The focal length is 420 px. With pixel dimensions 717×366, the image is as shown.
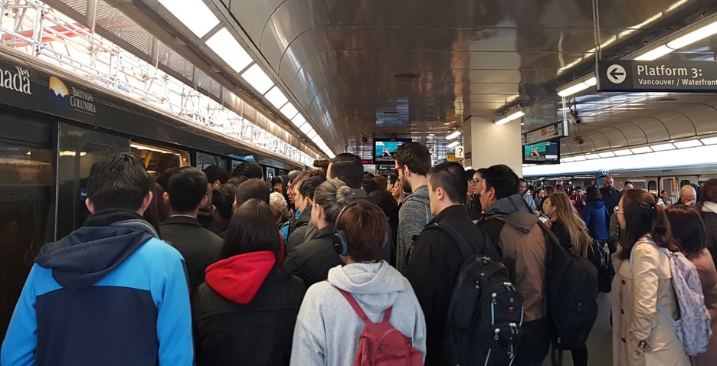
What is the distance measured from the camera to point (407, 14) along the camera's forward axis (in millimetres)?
5598

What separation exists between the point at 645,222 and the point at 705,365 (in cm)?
110

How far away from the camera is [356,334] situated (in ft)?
5.36

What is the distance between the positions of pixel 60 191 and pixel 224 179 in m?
1.58

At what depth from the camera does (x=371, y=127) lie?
1552 centimetres

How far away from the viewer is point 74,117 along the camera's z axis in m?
3.36

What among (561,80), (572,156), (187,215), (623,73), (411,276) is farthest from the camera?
(572,156)

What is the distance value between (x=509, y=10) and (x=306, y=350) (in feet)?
17.2

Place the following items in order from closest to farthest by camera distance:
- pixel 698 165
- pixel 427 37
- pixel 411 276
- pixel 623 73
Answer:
1. pixel 411 276
2. pixel 623 73
3. pixel 427 37
4. pixel 698 165

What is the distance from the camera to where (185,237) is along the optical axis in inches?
98.3

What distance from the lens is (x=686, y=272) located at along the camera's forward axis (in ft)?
9.45

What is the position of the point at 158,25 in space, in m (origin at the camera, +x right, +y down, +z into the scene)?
(-1.62, -1.27, 3.38)

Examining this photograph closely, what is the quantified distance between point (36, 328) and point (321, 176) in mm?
2463

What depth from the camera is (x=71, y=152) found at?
11.2 ft

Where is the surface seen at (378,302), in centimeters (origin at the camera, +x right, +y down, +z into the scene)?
(8, 48, 166)

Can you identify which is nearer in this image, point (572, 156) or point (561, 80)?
point (561, 80)

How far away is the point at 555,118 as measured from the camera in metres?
14.1

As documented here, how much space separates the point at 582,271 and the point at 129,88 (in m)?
4.64

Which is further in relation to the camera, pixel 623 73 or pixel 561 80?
pixel 561 80

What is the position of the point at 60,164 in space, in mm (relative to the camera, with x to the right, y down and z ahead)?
(-2357, -148, 3299)

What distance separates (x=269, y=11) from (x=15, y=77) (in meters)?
2.84

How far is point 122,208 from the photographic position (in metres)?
1.60

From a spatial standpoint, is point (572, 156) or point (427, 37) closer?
point (427, 37)
